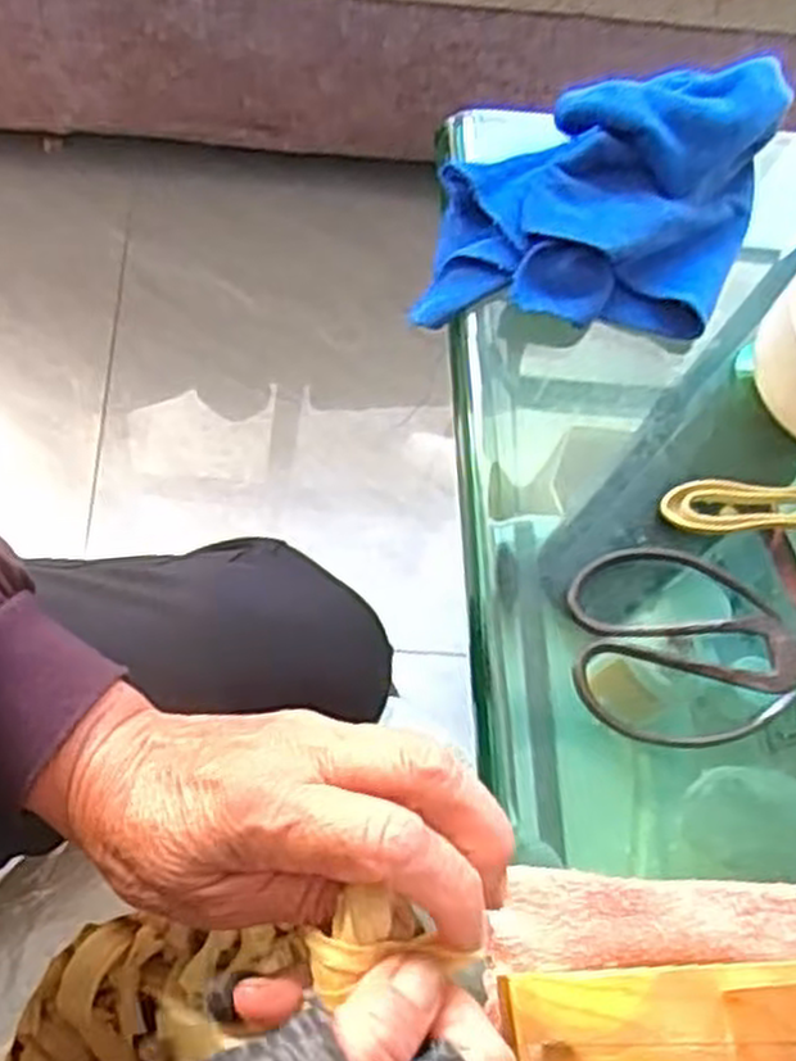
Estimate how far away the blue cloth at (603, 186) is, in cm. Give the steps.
Edge pixels: (415, 324), (780, 64)
True size ≈ 24.5 cm
Size in the image = √((780 - 415)² + (324 - 64)²) = 448 px
Focal length ≈ 980 px
Depth = focal length × true size / size in the image = 980 × 24.5 / 448 = 53.6 cm
